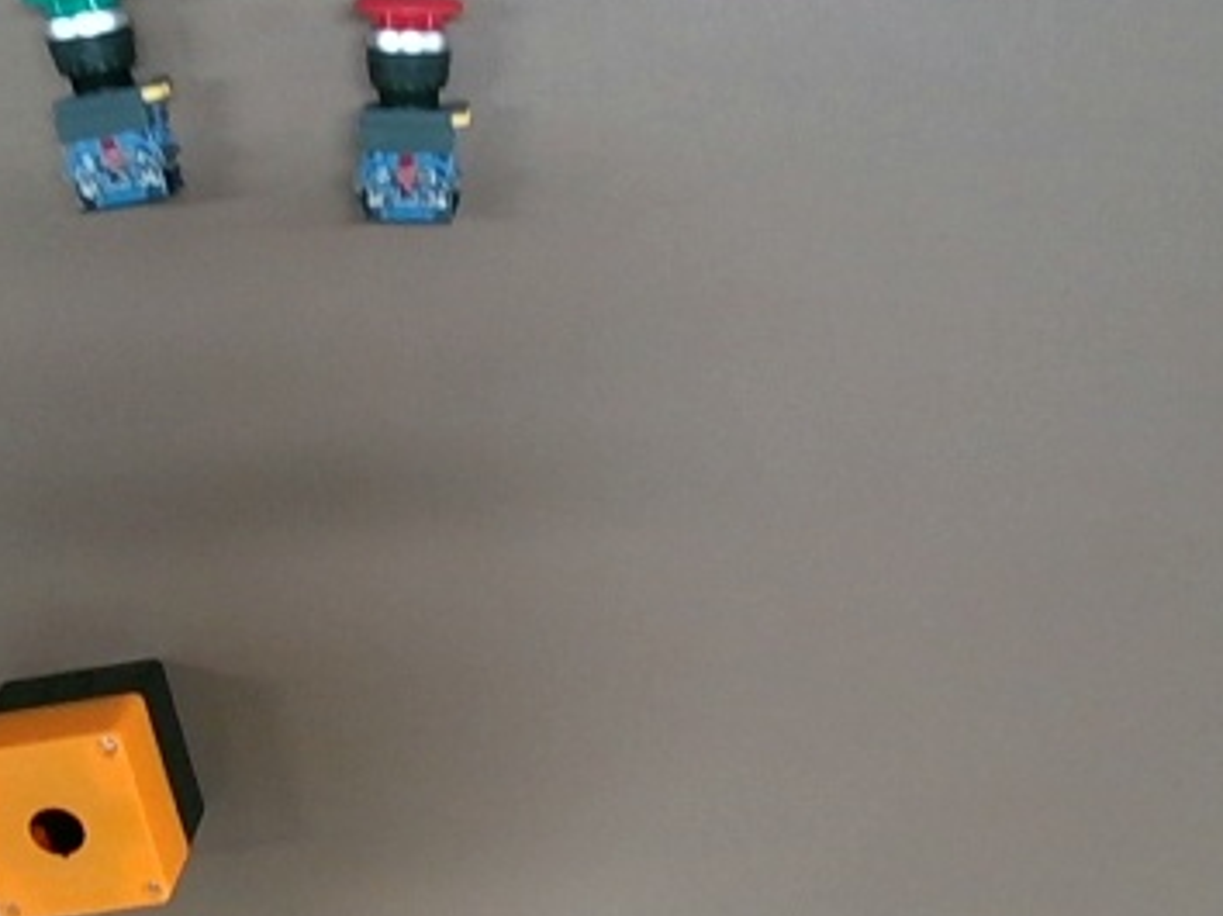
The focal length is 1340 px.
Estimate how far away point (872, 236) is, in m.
0.503
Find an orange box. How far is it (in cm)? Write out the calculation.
Position in the image: (70, 782)
Edge pixels: (52, 675), (94, 910)
Span in pixels = sqrt((94 - 52)**2 + (910 - 675)**2) = 239 px
True span ~ 9.7 cm
Distance = focal length * true span / span in pixels = 1340 * 9.7 / 239 = 54.4 cm
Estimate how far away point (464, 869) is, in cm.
59.6
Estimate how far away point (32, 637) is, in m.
0.558
